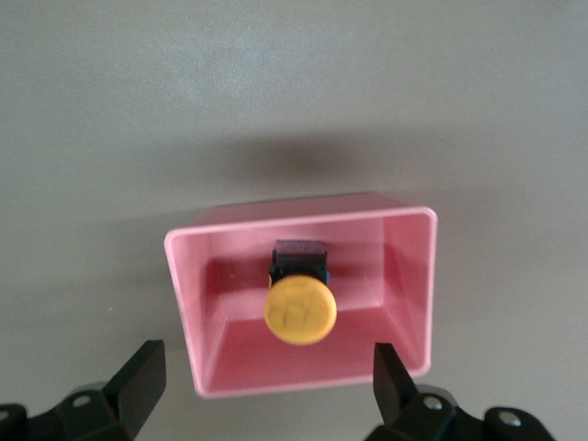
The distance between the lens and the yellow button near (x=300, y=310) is 19 cm.
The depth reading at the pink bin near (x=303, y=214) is 20 cm.
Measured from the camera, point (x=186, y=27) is 22 cm away.
